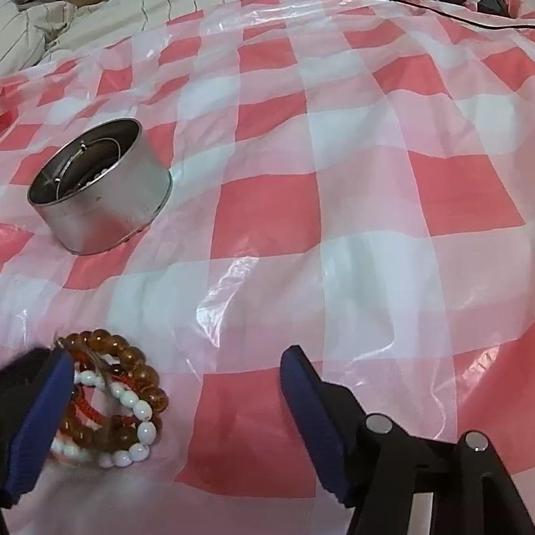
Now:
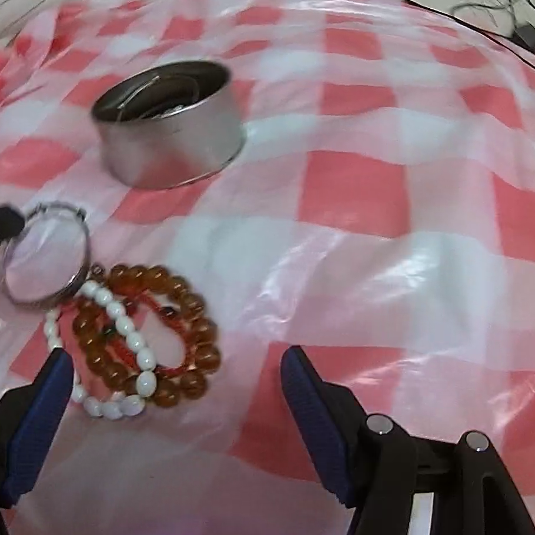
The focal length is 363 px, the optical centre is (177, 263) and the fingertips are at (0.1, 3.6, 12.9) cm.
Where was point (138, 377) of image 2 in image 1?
[98, 428]
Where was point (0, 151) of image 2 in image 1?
out of view
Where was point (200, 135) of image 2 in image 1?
[121, 195]
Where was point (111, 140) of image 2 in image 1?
[49, 217]
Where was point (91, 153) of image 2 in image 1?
[41, 228]
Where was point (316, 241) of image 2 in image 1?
[232, 274]
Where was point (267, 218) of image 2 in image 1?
[185, 262]
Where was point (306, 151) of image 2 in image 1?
[220, 185]
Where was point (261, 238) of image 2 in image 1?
[182, 282]
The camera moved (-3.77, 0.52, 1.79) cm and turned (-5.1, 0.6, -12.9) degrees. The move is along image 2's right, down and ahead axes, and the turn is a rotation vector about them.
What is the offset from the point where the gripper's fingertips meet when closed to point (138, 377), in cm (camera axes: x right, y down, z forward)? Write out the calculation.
In image 1: (98, 428)
Lens distortion: too large to triangulate
Estimated depth ≈ 14.1 cm
Right of the camera ≈ -1.6 cm
Down from the camera ≈ 4.6 cm
From the fingertips = (right, down, depth) − fingertips = (-1.6, 4.6, 14.1) − (0.1, 3.6, 12.9) = (-1.7, 1.0, 1.2) cm
Between the fingers? maybe
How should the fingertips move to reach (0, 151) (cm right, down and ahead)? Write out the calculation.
In image 1: out of view, so can't triangulate
Estimated depth ≈ 24.5 cm
Right of the camera ≈ -13.5 cm
Down from the camera ≈ -8.6 cm
From the fingertips = (right, down, depth) − fingertips = (-13.5, -8.6, 24.5) − (0.1, 3.6, 12.9) = (-13.6, -12.2, 11.6) cm
Between the fingers? no
